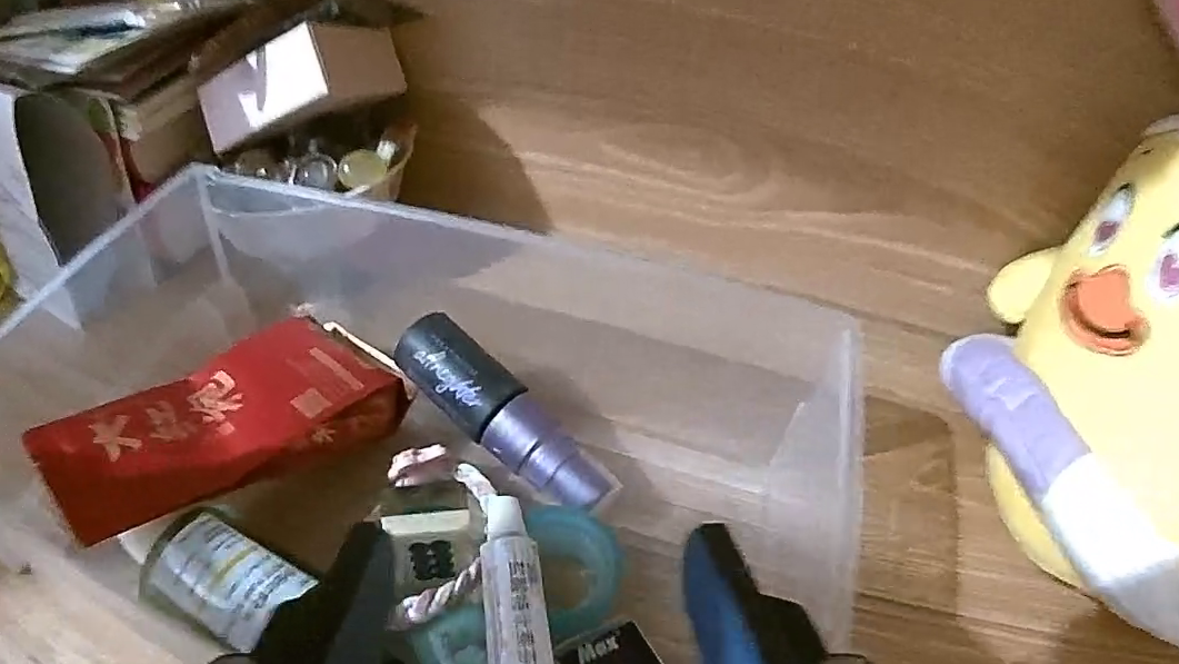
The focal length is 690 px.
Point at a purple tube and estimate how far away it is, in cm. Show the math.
Pixel: (503, 414)
Opposite edges: (408, 329), (596, 505)
Size in pixels = sqrt((596 - 408)**2 + (505 - 329)**2) = 258 px
Actual size ~ 8.7 cm
Depth = focal length * actual size / size in pixels = 690 * 8.7 / 258 = 23.3 cm
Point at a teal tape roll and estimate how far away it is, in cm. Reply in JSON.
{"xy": [576, 542], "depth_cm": 20.0}
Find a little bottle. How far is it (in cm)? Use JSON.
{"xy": [226, 570], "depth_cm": 16.3}
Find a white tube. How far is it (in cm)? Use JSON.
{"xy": [522, 658], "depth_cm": 16.4}
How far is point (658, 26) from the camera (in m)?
0.265
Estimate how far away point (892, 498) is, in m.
0.239
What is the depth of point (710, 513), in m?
0.234
